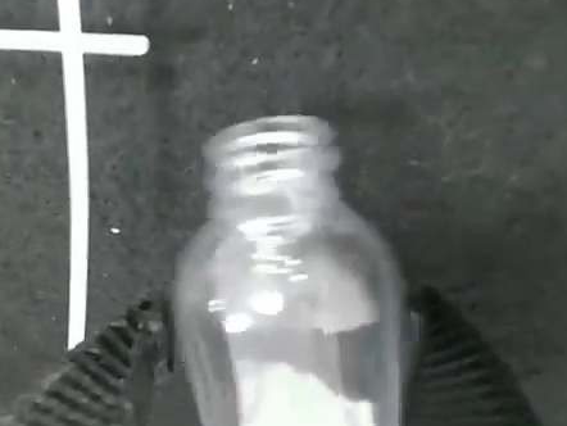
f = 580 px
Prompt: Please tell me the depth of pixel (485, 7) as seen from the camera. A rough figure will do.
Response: 0.10 metres

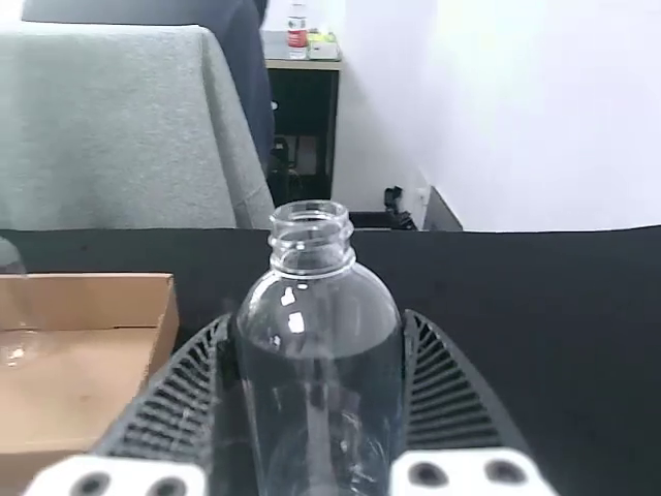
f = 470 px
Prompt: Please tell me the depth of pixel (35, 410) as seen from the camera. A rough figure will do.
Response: 0.31 metres

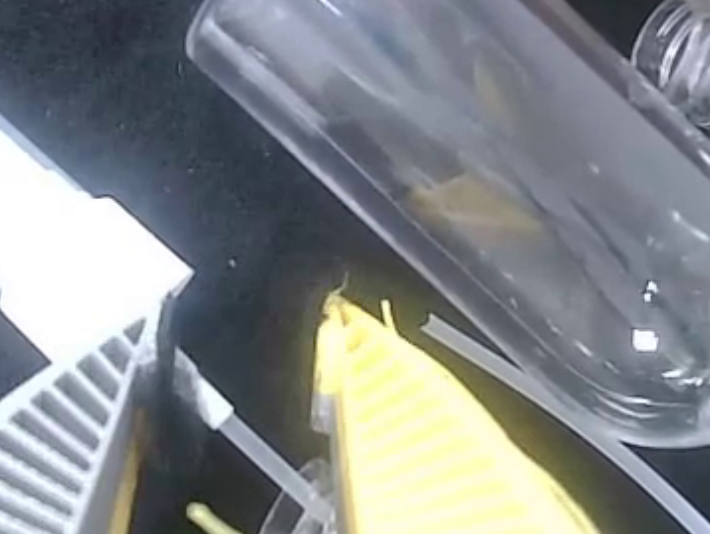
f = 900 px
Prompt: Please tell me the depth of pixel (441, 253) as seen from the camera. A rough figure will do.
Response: 0.13 metres

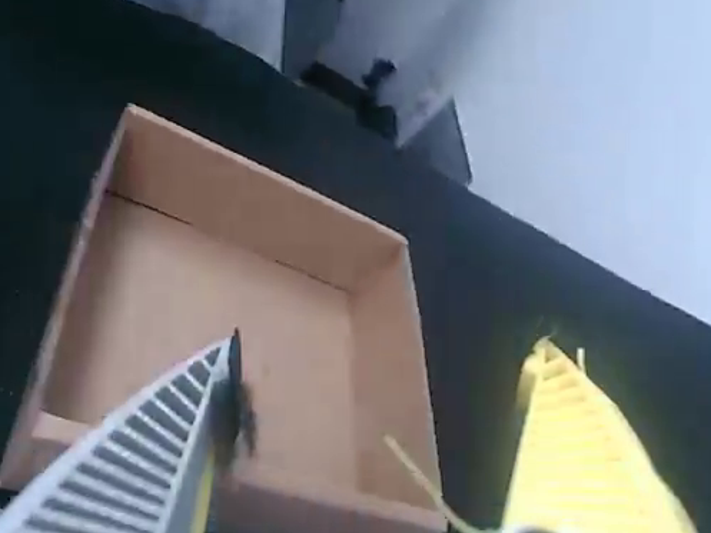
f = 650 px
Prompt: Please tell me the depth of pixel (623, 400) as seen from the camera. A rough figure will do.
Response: 0.50 metres

